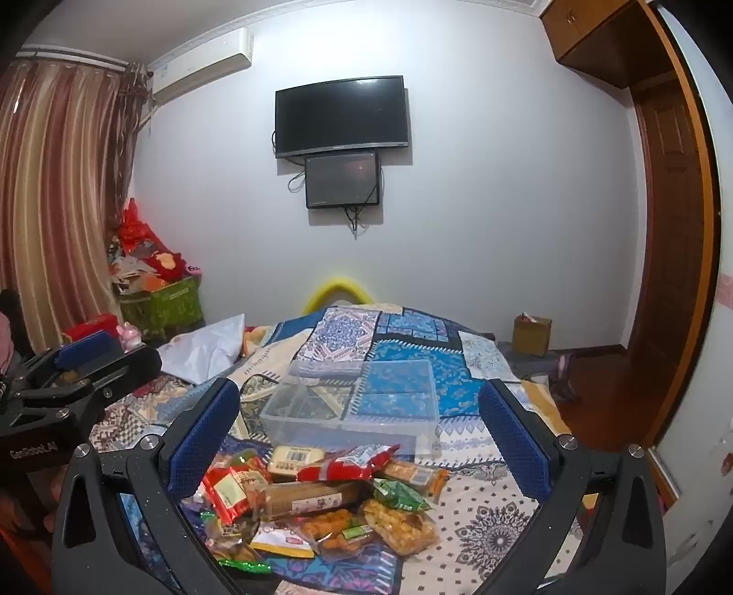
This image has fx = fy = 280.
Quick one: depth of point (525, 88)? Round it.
4 feet
